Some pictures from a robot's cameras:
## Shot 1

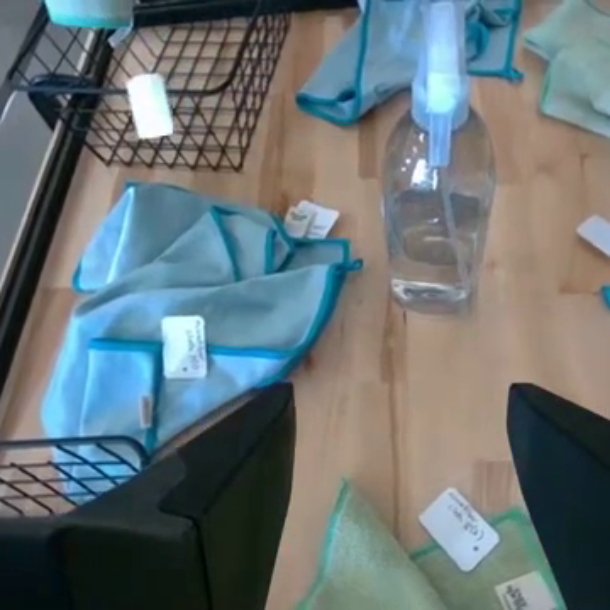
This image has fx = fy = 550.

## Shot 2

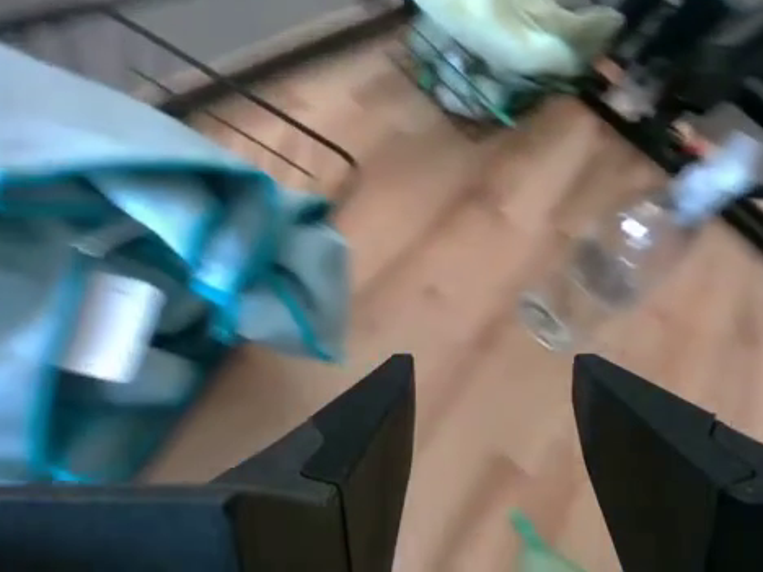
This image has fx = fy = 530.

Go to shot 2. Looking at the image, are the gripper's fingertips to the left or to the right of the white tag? Right
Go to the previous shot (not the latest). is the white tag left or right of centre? Right
